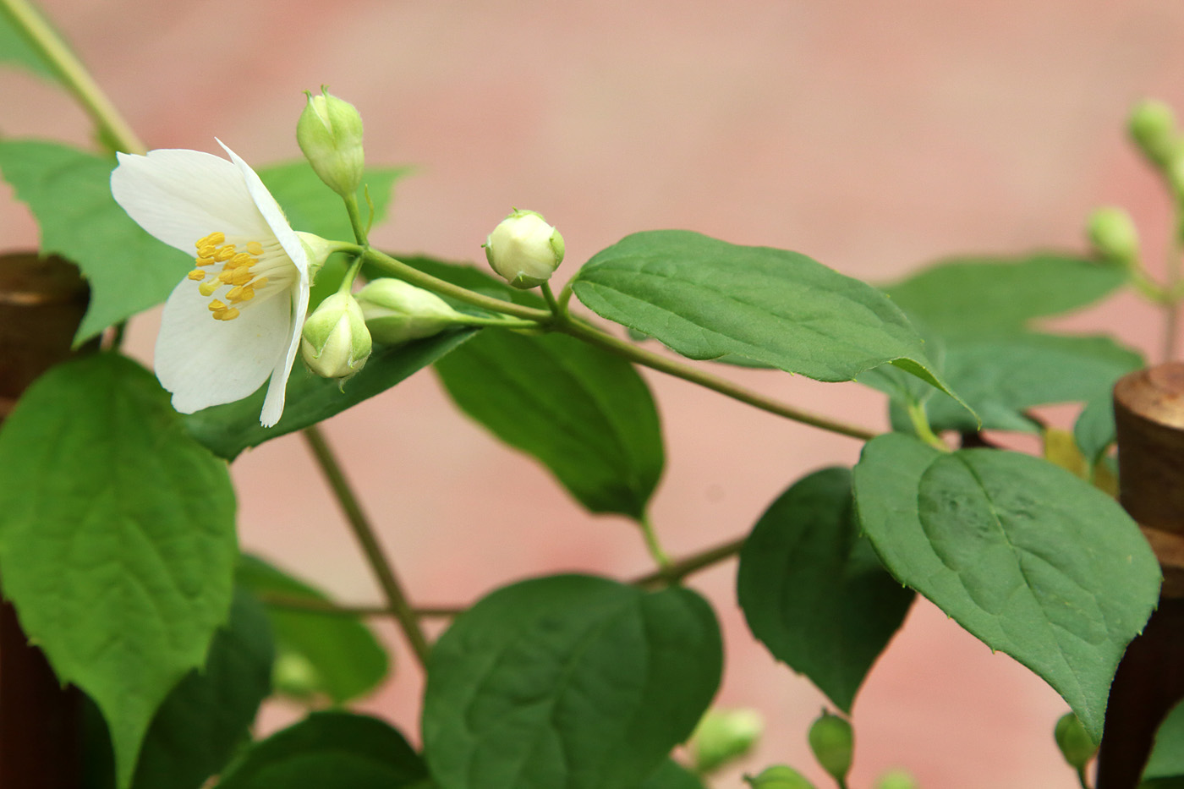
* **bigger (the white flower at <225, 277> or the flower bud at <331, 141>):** The white flower.
